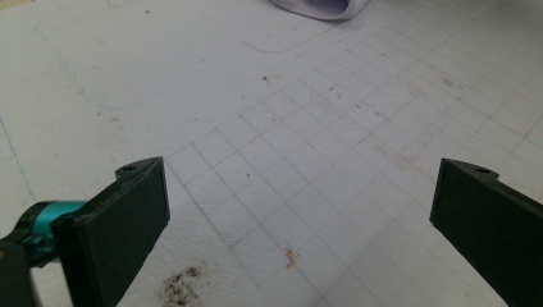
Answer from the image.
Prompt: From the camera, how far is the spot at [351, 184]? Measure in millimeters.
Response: 167 millimeters

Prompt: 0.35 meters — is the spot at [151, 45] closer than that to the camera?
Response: Yep

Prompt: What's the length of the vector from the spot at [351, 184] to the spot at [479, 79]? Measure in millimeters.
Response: 155 millimeters

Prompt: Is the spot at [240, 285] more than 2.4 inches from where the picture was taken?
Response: Yep

